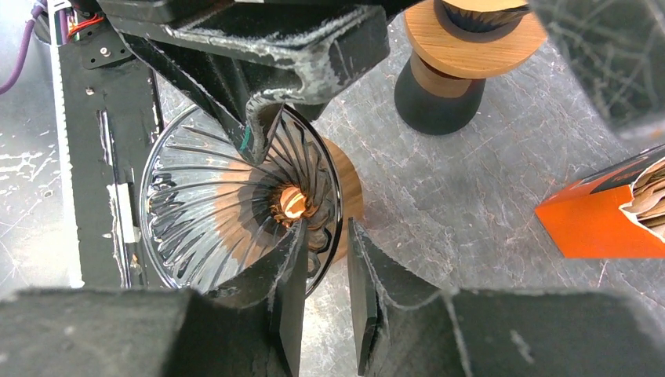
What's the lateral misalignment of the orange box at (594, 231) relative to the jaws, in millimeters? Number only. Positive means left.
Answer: -205
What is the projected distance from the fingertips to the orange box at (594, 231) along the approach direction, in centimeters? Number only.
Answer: 5.7
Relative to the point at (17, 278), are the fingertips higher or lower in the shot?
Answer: higher
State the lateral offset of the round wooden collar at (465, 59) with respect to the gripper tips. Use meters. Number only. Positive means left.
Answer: -0.091
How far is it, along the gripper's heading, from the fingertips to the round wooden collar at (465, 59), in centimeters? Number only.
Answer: 12.7
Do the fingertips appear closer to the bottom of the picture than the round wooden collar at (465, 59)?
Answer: yes
